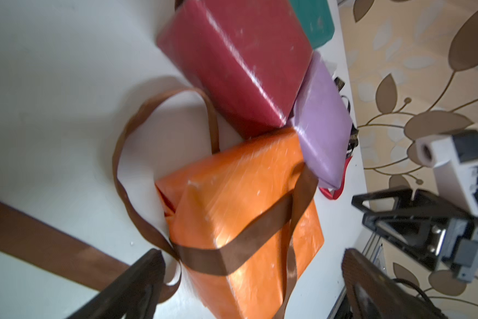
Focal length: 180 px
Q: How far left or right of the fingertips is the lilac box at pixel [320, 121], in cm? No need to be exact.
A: Right by 9 centimeters
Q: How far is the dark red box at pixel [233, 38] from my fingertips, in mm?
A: About 154 millimeters
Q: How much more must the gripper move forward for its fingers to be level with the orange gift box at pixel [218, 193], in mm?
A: About 42 millimeters
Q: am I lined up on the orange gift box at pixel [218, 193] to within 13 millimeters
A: No
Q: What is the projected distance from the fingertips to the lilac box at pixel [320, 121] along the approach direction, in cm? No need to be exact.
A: About 17 centimeters
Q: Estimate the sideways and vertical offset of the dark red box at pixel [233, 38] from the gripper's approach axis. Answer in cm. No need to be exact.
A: Left by 2 centimeters / up by 10 centimeters
